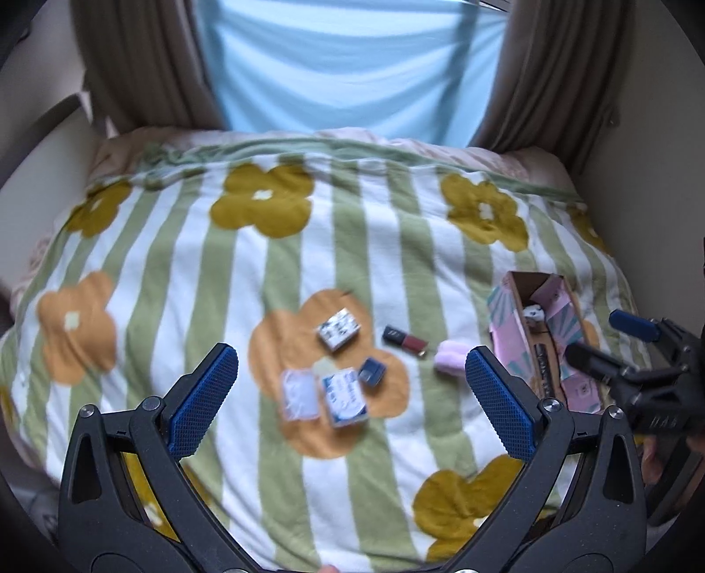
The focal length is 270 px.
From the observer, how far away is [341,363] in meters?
0.445

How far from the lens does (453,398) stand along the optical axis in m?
0.415

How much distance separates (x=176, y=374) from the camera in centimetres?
36.6

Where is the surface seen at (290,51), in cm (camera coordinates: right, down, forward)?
(-22.4, -78.9, 72.5)

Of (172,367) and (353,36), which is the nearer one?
(172,367)

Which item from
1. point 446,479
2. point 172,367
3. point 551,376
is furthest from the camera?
point 551,376

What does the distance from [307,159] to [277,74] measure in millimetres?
487

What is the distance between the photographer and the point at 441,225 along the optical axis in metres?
0.591

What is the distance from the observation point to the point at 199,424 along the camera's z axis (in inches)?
2.75

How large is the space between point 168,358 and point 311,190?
494mm

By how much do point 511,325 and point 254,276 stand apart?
1.611 ft

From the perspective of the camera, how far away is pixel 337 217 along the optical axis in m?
0.582

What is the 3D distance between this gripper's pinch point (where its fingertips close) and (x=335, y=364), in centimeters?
33.8

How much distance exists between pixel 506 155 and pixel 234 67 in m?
1.090

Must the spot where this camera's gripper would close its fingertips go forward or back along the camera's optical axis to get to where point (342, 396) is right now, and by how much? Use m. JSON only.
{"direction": "forward", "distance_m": 0.251}

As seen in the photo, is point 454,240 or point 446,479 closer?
point 446,479

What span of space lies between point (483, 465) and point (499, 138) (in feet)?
3.364

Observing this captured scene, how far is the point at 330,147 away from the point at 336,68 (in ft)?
1.373

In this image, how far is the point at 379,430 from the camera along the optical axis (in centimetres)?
37.4

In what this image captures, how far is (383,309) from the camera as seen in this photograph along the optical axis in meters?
0.506

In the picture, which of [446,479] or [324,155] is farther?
[324,155]

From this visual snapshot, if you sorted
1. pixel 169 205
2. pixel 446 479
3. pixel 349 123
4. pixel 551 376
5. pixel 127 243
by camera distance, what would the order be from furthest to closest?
pixel 349 123, pixel 169 205, pixel 127 243, pixel 551 376, pixel 446 479

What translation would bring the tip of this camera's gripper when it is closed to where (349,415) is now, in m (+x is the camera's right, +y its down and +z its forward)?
(-0.004, 0.181, 0.230)

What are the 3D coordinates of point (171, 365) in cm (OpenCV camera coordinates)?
(-31.2, 16.5, 37.2)

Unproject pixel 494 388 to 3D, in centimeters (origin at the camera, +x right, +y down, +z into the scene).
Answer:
(5.1, 4.2, 8.1)

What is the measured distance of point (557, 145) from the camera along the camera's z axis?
84.7 centimetres

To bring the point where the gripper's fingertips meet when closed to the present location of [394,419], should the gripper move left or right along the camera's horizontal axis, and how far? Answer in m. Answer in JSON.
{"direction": "right", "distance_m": 0.068}
